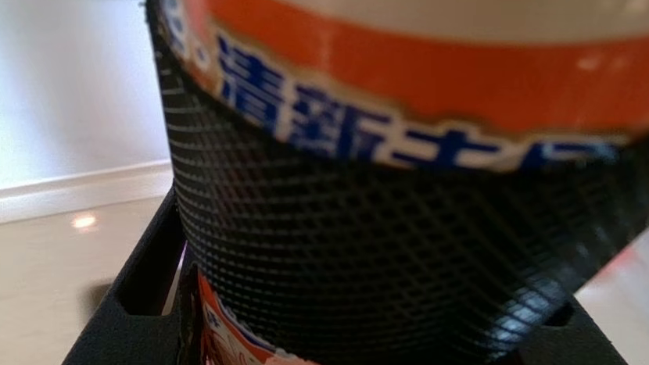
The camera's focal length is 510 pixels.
<question>If you stretched a string from pixel [64, 222] straight to pixel [23, 17], how long would it be?
a: 52.9 cm
b: 24.6 cm</question>
<answer>b</answer>
<question>which one is more distant pixel [64, 222] or pixel [61, 75]
a: pixel [64, 222]
b: pixel [61, 75]</question>
<answer>a</answer>
<question>What's the depth of pixel [166, 352] in this frame?
a: 1.0 cm
b: 2.0 cm
c: 4.0 cm
d: 7.8 cm</question>
<answer>d</answer>
<question>Report the depth value at pixel [127, 191].
a: 85.4 cm
b: 55.5 cm
c: 131.5 cm
d: 202.5 cm</question>
<answer>b</answer>
<question>am i right that pixel [144, 66] is further from camera than pixel [23, 17]
a: No
b: Yes</question>
<answer>b</answer>
<question>Judge whether pixel [127, 94] lies more than 100 cm away from the camera.
a: No
b: Yes</question>
<answer>a</answer>
<question>Estimate, in the real 3D scene, the distance from pixel [166, 352] to pixel [127, 94].
a: 43.2 cm
b: 72.6 cm</question>
<answer>a</answer>
